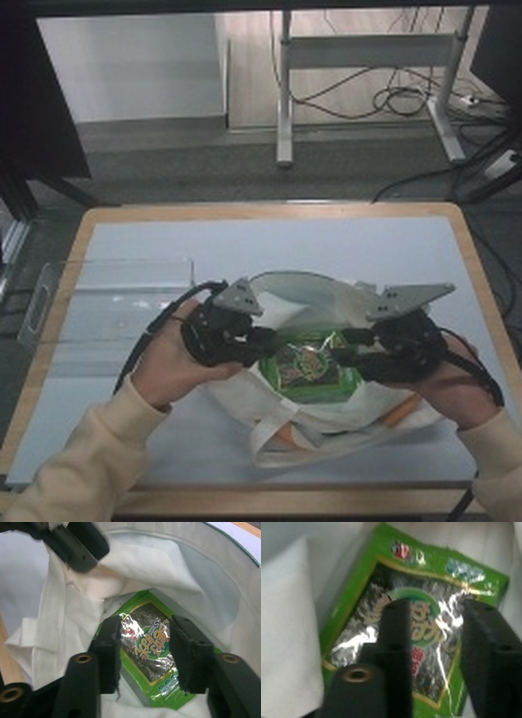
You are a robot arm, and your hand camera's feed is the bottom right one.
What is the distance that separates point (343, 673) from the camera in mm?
77

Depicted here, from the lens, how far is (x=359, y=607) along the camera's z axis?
0.775 feet

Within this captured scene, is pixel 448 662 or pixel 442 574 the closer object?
pixel 448 662

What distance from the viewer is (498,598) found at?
244mm

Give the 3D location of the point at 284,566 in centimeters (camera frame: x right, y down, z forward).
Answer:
(-6.1, -3.1, 19.4)

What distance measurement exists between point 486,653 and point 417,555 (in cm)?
18.0

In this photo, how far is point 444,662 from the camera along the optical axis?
0.217 m

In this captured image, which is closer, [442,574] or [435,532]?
[442,574]

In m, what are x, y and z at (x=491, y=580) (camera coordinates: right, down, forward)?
(0.075, -0.030, 0.242)

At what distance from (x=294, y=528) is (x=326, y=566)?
32 millimetres

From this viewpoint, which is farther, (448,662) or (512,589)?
(512,589)

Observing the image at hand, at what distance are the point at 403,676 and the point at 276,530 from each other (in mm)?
156

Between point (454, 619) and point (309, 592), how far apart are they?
102 mm

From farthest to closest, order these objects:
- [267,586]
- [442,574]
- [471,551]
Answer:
[471,551] → [442,574] → [267,586]

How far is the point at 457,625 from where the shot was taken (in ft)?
0.757

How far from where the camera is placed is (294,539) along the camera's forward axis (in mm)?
213

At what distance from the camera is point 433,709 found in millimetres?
200

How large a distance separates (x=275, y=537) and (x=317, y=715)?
164 millimetres

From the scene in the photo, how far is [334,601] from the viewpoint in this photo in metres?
0.240

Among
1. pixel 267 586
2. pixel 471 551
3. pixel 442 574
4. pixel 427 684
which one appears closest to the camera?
pixel 267 586

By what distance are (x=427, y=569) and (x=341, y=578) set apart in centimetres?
6.5

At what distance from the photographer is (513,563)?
0.258m

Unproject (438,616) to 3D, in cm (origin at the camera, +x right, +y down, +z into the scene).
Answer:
(3.4, -0.3, 23.4)
